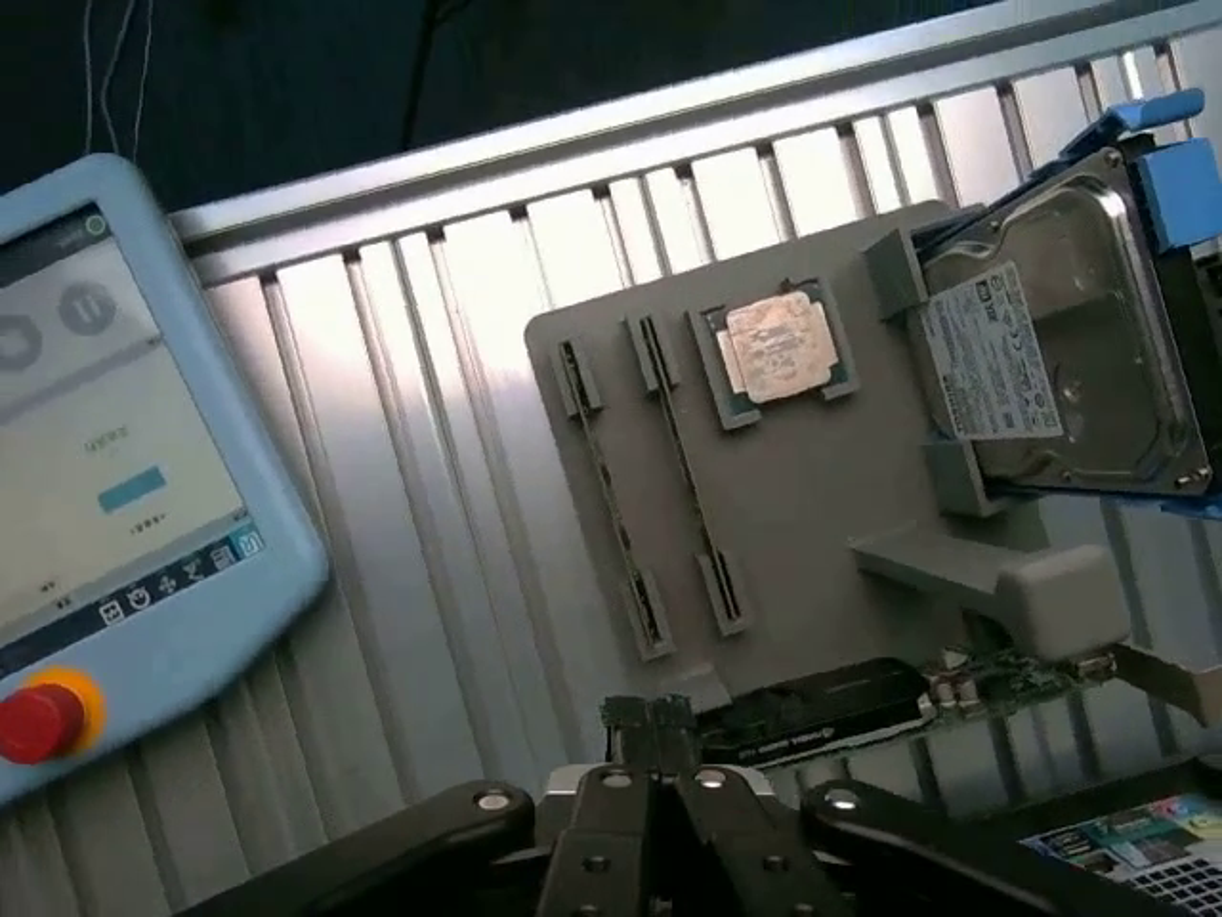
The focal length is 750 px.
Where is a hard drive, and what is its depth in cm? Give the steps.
Location: (1051, 362)
Edge pixels: (1019, 194), (1106, 489)
Span in pixels = sqrt((1106 - 1019)**2 + (489 - 194)**2) = 308 px
Real span ~ 10.0 cm
Distance = focal length * real span / span in pixels = 750 * 10.0 / 308 = 24.4 cm
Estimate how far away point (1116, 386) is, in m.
0.221
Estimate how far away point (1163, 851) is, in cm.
31.2
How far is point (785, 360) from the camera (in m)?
0.331
